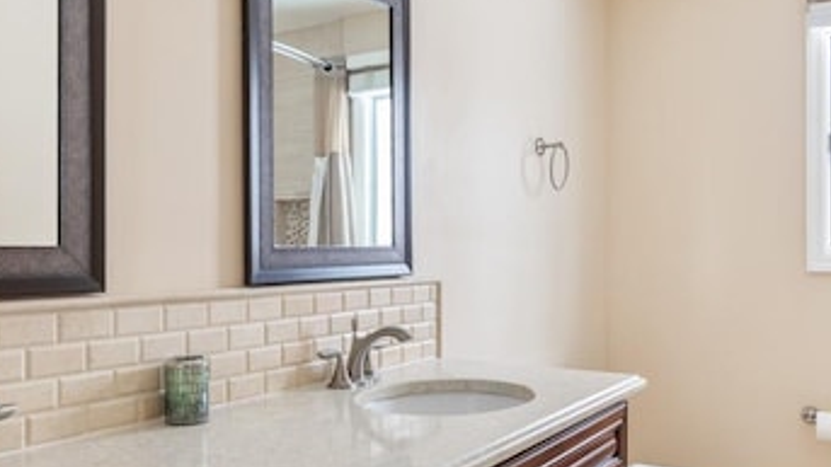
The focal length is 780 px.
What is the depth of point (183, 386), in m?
1.35
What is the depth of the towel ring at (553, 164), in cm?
288.7
